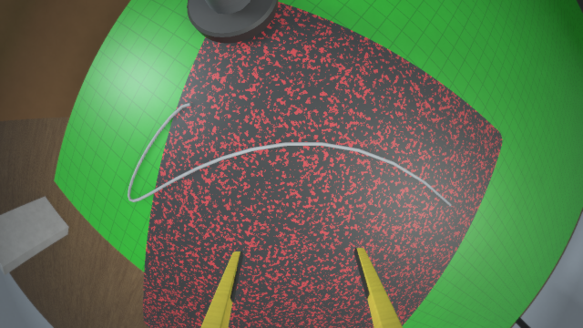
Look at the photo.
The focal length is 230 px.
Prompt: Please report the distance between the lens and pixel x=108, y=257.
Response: 1154mm

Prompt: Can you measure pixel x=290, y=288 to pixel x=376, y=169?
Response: 169mm

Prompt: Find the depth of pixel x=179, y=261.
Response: 233mm

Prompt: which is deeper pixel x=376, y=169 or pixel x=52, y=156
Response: pixel x=52, y=156

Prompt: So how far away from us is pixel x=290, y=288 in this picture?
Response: 242mm

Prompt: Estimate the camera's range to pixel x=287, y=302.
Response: 247mm

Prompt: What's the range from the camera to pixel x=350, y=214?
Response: 227mm

